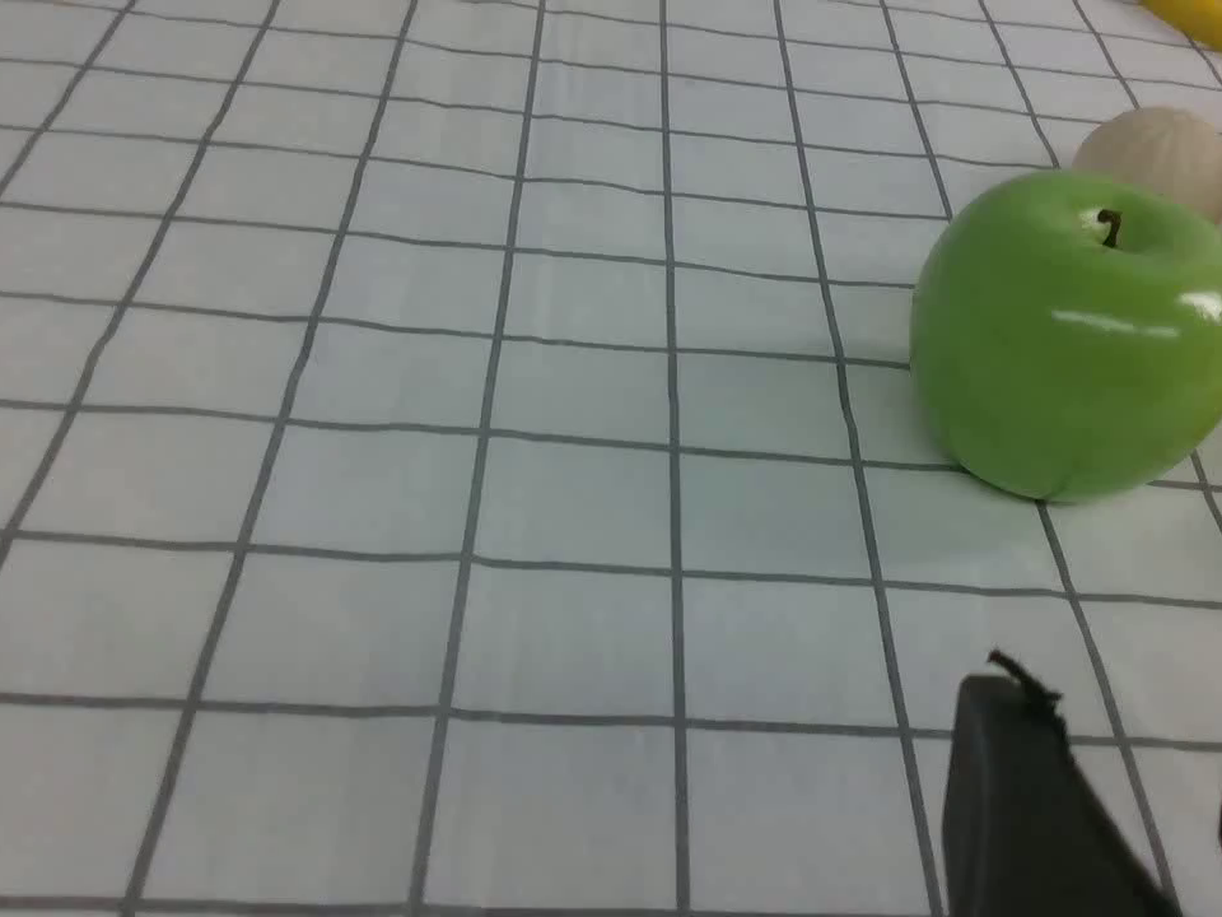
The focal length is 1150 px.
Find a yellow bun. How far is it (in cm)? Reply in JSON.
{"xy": [1151, 148], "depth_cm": 37.2}
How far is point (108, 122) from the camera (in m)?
0.361
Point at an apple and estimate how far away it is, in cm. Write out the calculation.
Pixel: (1083, 294)
Edges: (1025, 496), (1126, 185)
Size in the image = √((1126 − 1025)² + (496 − 185)²) = 327 px
Actual size ≈ 7.7 cm
Distance from the camera = focal length × actual size ÷ size in the image = 1150 × 7.7 ÷ 327 = 27.1 cm
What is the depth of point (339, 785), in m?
0.217
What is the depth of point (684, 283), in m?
0.343
